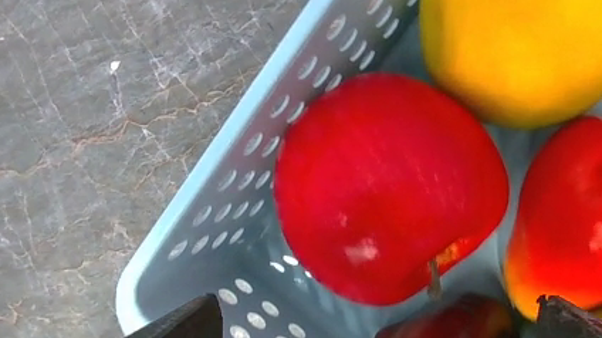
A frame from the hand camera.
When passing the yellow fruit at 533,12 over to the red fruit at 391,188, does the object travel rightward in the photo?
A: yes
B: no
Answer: B: no
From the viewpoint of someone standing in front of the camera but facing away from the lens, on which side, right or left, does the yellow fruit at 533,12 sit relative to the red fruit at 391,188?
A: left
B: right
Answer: B: right
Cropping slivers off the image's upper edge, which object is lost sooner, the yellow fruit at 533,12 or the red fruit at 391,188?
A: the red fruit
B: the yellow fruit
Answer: B: the yellow fruit
